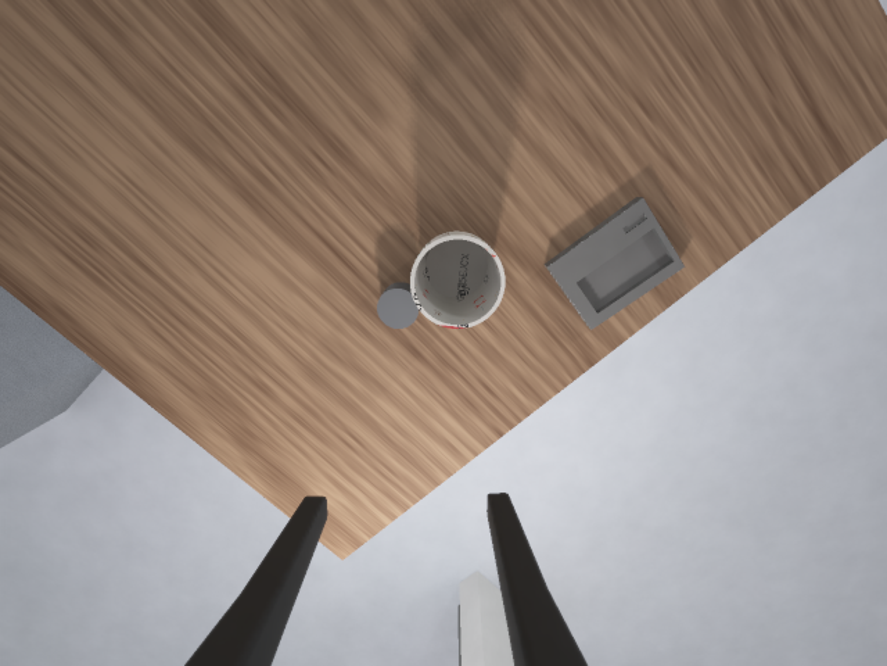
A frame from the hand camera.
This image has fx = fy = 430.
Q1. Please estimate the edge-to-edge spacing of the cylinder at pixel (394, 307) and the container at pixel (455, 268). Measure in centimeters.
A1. 0.9 cm

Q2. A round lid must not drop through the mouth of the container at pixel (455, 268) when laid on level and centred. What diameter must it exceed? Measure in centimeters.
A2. 7.5 cm

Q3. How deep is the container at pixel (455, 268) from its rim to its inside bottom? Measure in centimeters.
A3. 8.3 cm

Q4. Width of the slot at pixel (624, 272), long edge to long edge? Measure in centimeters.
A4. 4.1 cm

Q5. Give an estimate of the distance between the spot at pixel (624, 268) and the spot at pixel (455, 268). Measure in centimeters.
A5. 17.4 cm

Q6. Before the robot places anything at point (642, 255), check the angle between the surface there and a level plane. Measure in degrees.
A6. 0 deg

